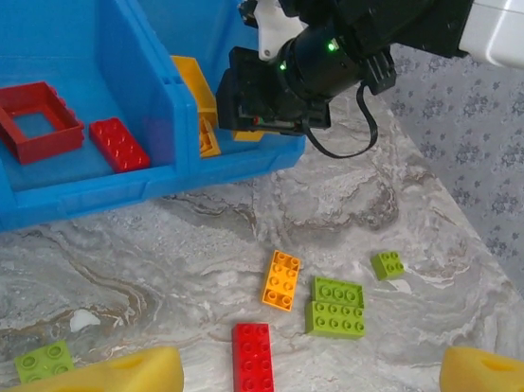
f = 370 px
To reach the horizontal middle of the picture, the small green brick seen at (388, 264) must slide left.
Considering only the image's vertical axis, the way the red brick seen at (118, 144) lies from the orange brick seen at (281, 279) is up.
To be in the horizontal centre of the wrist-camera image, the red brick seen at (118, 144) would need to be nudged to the right.
